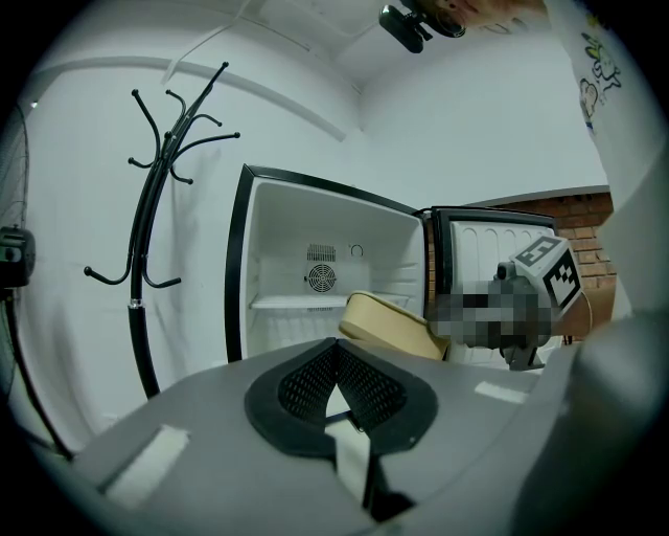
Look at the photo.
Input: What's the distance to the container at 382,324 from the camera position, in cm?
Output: 18.6 cm.
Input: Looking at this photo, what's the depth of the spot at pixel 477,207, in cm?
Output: 29.6 cm.
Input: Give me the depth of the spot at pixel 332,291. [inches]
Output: 18.3 in.
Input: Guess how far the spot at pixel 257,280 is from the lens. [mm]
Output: 332 mm.
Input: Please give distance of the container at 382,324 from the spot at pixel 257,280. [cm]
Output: 27.9 cm.
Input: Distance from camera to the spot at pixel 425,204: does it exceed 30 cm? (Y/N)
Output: Y.
